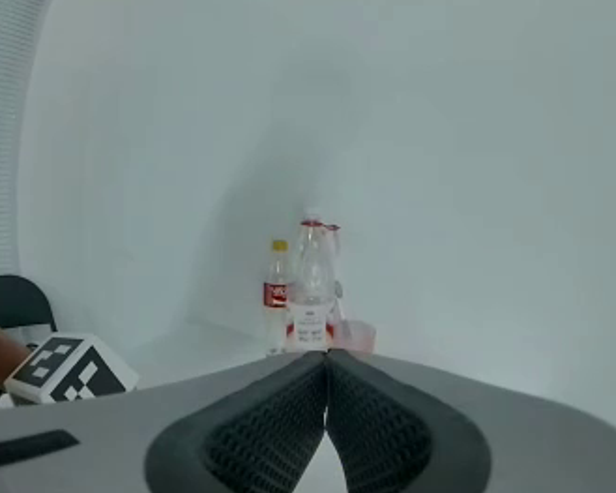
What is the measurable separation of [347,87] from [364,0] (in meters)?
0.192

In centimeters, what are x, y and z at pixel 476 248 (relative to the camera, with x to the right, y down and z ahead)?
(27.4, 0.8, 41.7)

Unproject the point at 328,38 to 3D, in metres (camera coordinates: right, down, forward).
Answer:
(0.035, -0.409, 0.470)

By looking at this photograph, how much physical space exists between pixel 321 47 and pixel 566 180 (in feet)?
1.668

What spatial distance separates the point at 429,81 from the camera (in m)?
0.406

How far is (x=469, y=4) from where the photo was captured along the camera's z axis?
1.136 feet

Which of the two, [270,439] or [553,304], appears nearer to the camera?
[270,439]

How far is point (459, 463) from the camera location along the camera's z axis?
1.84 inches

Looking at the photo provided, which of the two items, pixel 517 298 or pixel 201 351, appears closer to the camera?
pixel 517 298

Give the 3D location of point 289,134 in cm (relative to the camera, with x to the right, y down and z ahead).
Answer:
(-4.0, -22.3, 53.5)

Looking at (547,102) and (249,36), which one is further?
(249,36)

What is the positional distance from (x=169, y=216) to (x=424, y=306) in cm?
64.6

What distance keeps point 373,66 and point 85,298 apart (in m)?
1.316

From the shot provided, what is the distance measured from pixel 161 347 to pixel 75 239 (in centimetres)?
63.5

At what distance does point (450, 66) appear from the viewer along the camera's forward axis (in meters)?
0.385

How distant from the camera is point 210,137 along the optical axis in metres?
0.623

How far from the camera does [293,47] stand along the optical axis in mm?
506

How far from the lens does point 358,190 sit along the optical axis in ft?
1.609

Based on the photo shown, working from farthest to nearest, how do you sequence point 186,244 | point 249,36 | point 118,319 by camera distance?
point 118,319 → point 186,244 → point 249,36

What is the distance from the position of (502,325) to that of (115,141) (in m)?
1.150

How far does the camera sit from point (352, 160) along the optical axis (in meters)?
0.487

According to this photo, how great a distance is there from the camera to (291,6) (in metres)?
0.494

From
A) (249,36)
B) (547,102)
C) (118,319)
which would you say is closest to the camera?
(547,102)
